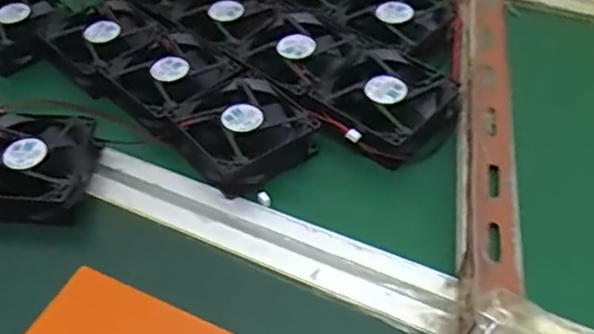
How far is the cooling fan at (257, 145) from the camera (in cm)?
42.6
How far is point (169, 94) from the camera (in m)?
0.449
